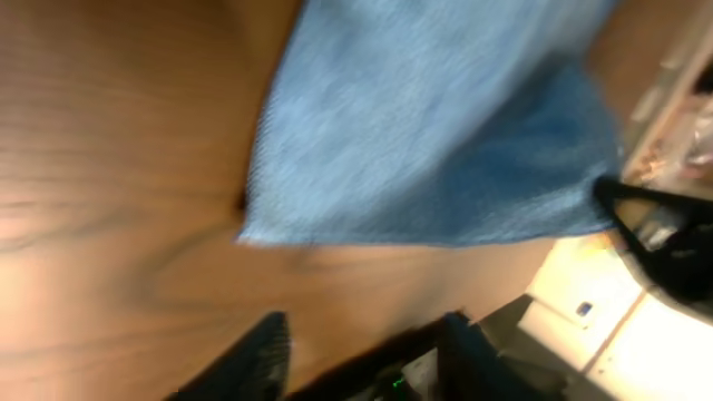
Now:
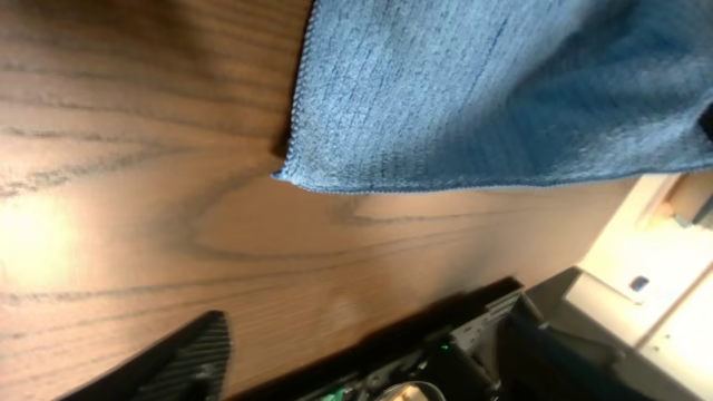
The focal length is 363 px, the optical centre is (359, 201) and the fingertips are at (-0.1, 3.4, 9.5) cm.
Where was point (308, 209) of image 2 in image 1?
[261, 261]
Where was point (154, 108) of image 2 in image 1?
[117, 179]
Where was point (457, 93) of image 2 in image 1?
[396, 155]
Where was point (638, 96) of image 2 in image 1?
[536, 172]
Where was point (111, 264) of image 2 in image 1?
[65, 322]
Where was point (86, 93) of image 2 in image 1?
[53, 169]
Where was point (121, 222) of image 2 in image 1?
[80, 281]
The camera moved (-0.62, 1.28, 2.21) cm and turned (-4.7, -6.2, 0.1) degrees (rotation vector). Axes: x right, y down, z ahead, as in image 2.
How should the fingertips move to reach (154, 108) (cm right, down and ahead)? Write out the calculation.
In image 1: (117, 179)
Lens distortion: small
Without the rotation = (117, 179) rotated by (4.7, 6.2, -0.1) degrees = (168, 152)
Disparity in y = 152 - 108 = 44 px
Pixels from centre = 152 - 201 = -49 px
Depth = (focal length · move down - pixels from centre · move ahead) / disparity = (363 · 1.28 - (-49) · 2.21) / 44 = (464.64 - (-108.29)) / 44 = 572.93 / 44 = 13.0 cm
Right of the camera = (x - centre x) · depth / focal length = (154 - 359) · 13.0 / 363 = -7.3 cm
Down from the camera = (y - centre y) · depth / focal length = (108 - 201) · 13.0 / 363 = -3.3 cm
From the fingertips = (right, down, depth) - fingertips = (-7.3, -3.3, 13.0) - (-0.1, 3.4, 9.5) = (-7.2, -6.7, 3.5) cm
Between the fingers? no
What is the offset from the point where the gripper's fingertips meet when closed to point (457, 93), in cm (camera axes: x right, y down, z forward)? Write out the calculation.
In image 1: (396, 155)
Lens distortion: small
Without the rotation = (396, 155) rotated by (4.7, 6.2, -0.1) degrees = (437, 123)
Disparity in y = 123 - 93 = 30 px
Pixels from centre = 123 - 201 = -78 px
Depth = (focal length · move down - pixels from centre · move ahead) / disparity = (363 · 1.28 - (-78) · 2.21) / 30 = (464.64 - (-172.38)) / 30 = 637.02 / 30 = 21.2 cm
Right of the camera = (x - centre x) · depth / focal length = (457 - 359) · 21.2 / 363 = 5.7 cm
Down from the camera = (y - centre y) · depth / focal length = (93 - 201) · 21.2 / 363 = -6.3 cm
From the fingertips = (right, down, depth) - fingertips = (5.7, -6.3, 21.2) - (-0.1, 3.4, 9.5) = (5.8, -9.7, 11.7) cm
Between the fingers? no
